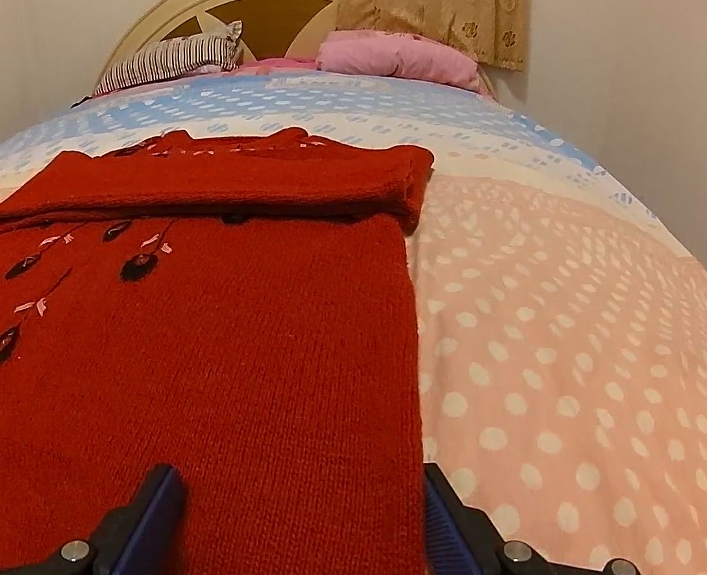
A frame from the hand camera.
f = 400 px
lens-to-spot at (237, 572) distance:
0.082m
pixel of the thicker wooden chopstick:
thicker wooden chopstick not found
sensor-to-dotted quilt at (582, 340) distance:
0.174m
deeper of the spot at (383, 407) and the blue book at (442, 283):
not in the image
